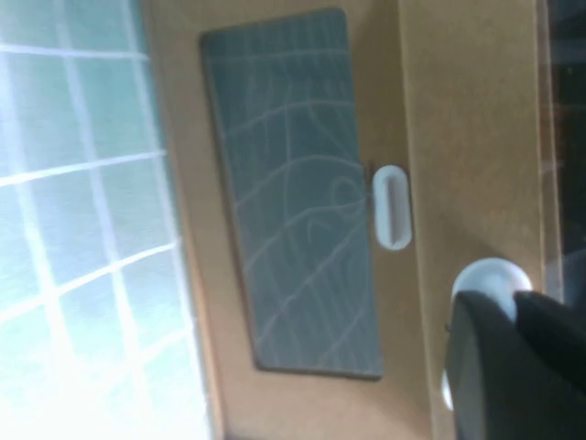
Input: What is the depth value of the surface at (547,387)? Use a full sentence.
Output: In this image, the depth of the surface at (547,387) is roughly 7.2 cm.
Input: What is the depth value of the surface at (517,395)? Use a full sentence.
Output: In this image, the depth of the surface at (517,395) is roughly 7.0 cm.
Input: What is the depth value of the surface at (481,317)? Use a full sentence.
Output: In this image, the depth of the surface at (481,317) is roughly 9.9 cm.
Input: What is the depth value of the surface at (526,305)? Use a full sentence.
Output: In this image, the depth of the surface at (526,305) is roughly 10.5 cm.
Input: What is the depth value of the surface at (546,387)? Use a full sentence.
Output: In this image, the depth of the surface at (546,387) is roughly 7.2 cm.
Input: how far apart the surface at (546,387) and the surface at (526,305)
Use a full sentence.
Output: As the crow flies, the surface at (546,387) to the surface at (526,305) is 3.5 cm.
